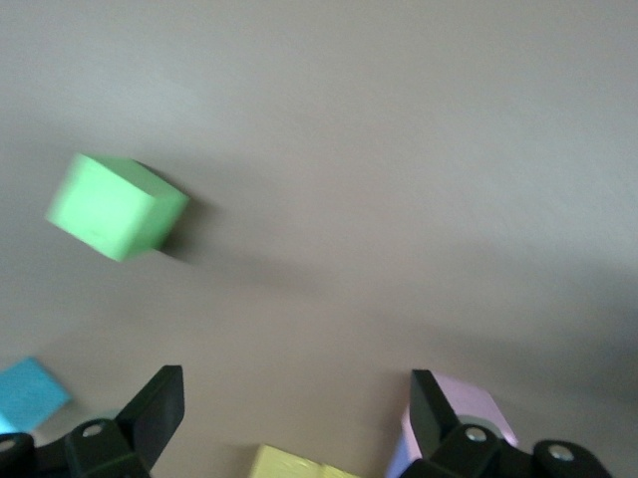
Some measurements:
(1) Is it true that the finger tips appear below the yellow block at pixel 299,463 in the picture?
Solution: No
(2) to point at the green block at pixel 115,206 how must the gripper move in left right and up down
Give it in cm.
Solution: Left by 14.6 cm / up by 7.9 cm
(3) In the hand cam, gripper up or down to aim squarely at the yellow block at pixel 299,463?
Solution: Down
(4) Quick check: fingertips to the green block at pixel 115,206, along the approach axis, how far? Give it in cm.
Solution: Around 13.2 cm
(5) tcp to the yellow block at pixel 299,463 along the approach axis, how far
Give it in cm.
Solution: Around 19.0 cm
